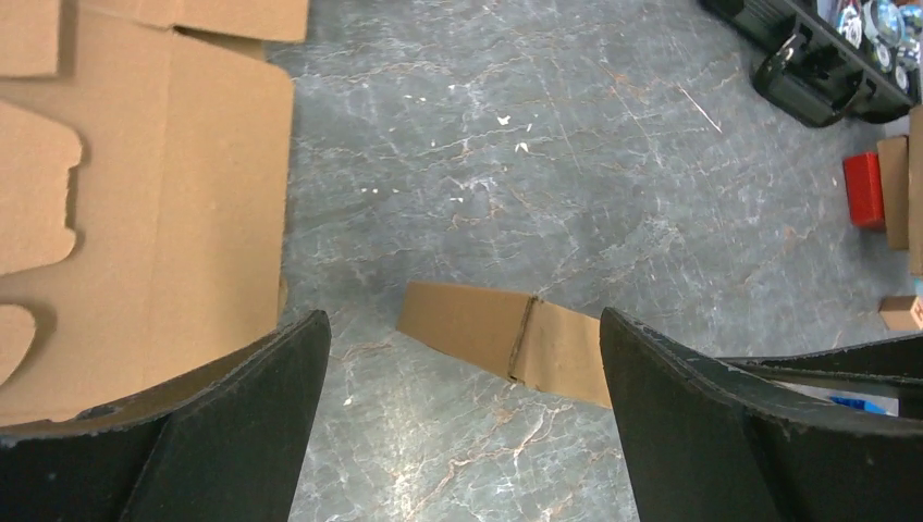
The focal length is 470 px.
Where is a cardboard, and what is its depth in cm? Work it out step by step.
Position in the image: (514, 334)
Endpoints: (499, 376), (526, 294)
Apparent size = √((526 - 499)² + (376 - 294)²) = 86 px
Actual size ≈ 3.3 cm
Depth = focal length · actual size / apparent size = 470 · 3.3 / 86 = 18.0 cm
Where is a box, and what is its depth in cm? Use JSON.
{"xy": [145, 98], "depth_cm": 22.0}
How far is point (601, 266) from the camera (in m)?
0.378
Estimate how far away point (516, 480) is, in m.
0.320
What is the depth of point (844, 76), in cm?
50.9
